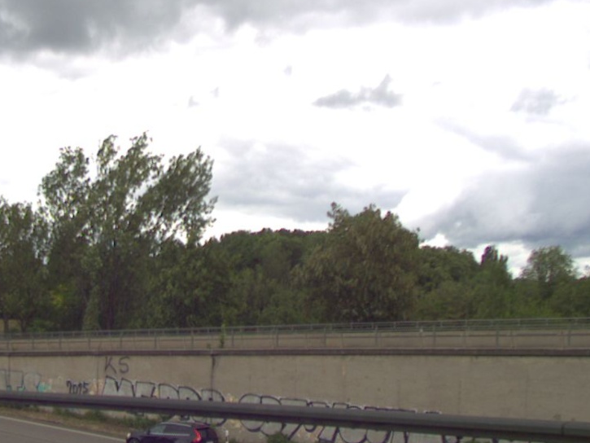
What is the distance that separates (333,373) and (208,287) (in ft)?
58.1

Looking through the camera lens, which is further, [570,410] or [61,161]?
[61,161]

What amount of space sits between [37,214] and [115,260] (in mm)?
9073

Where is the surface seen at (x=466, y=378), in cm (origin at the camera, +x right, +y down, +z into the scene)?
(672, 616, 3437)

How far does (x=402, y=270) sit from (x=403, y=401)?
12.4 meters

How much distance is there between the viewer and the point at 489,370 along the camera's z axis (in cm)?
3402

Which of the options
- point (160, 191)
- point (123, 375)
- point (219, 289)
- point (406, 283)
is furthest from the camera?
point (160, 191)

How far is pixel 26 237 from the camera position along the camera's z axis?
62994 millimetres

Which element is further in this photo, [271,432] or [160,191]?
[160,191]

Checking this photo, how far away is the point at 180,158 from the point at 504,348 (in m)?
32.4

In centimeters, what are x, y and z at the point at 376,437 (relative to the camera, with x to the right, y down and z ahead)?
(347, 906, 3587)

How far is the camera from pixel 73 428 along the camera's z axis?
42081 mm

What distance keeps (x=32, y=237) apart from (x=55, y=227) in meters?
6.02

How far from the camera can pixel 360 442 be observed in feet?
119

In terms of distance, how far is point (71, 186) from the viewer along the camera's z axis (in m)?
64.4

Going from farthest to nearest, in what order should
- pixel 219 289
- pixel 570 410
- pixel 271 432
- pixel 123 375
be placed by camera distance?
pixel 219 289, pixel 123 375, pixel 271 432, pixel 570 410

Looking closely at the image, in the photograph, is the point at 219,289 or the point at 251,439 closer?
the point at 251,439

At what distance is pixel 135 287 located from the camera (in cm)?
6181

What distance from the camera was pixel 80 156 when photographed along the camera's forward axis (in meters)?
66.1

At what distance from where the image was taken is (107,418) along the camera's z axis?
4353cm

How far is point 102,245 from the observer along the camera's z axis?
61.5 metres

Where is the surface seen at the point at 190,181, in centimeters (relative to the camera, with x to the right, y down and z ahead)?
(-838, -324, 6575)

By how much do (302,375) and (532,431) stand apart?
996 centimetres
